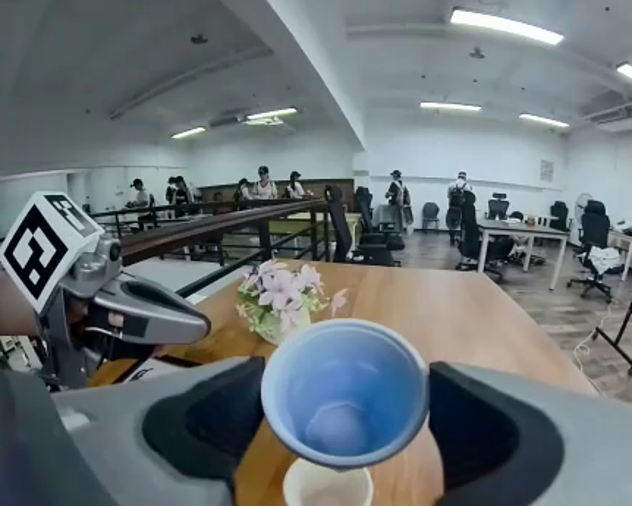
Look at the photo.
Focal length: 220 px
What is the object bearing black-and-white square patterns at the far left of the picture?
A cube with fiducial markers

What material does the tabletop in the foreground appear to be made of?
Wood or wood laminate

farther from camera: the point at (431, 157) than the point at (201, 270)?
Yes

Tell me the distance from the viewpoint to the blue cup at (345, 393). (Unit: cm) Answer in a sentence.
By my estimate, the blue cup at (345, 393) is 10 cm from the camera.

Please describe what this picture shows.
A gripper holds a blue cup above a pale cup on a table with a flower arrangement, in a large room where several people and office chairs are visible in the background.

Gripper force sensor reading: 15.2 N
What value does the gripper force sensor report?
The gripper force sensor reports 15.2 N.

